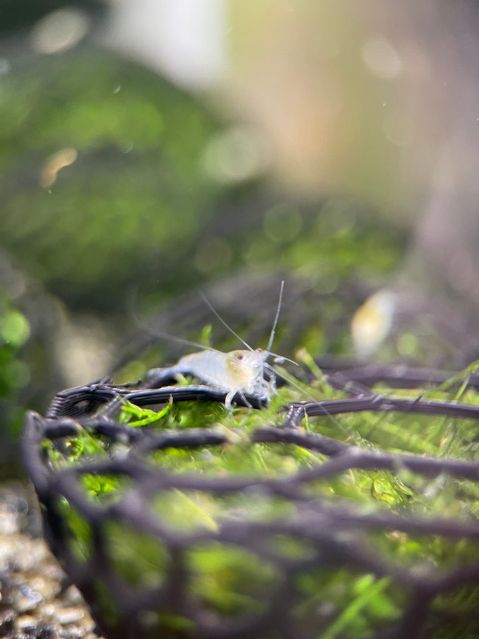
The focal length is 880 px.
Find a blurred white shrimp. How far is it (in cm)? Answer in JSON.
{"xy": [233, 365], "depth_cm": 7.5}
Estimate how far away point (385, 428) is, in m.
0.075
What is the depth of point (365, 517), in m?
0.058
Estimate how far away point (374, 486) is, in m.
0.067
